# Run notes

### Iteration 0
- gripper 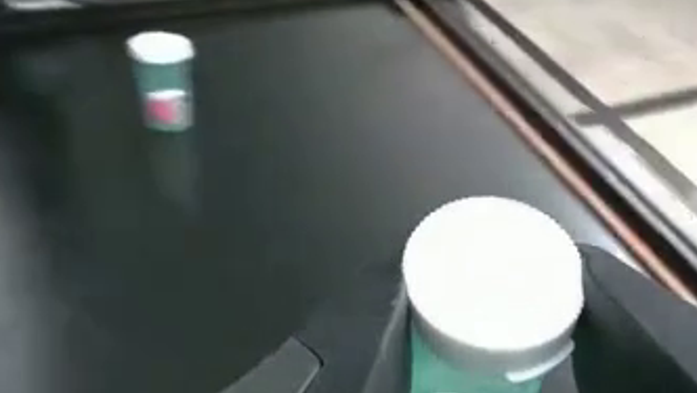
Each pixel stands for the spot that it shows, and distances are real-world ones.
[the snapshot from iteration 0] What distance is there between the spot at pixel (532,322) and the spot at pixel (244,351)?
About 11.0 in.
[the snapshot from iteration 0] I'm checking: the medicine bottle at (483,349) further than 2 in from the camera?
Yes.

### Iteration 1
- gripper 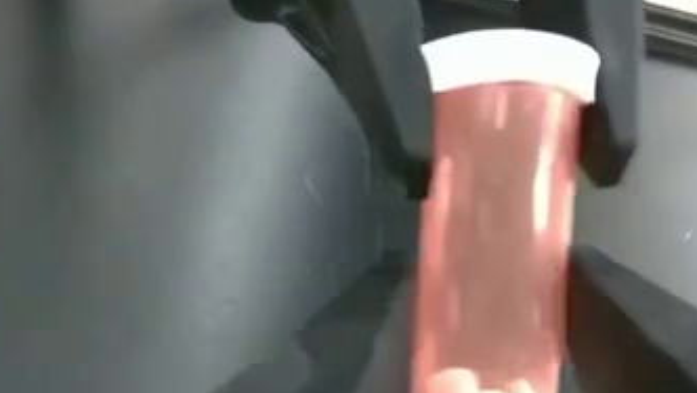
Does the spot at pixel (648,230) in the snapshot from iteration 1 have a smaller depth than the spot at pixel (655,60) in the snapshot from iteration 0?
Yes.
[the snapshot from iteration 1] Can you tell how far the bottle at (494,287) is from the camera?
About 3.9 in.
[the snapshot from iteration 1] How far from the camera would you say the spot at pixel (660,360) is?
About 2.7 in.
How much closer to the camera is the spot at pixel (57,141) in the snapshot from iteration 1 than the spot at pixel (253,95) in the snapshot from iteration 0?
3.8 in.
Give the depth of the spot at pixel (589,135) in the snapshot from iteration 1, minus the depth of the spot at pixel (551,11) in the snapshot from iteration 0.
-93.1 in.
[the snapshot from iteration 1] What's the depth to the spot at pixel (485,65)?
About 3.7 in.
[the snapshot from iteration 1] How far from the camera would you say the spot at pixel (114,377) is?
About 12.8 in.
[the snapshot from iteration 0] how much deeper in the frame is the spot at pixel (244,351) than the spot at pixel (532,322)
About 10.4 in.
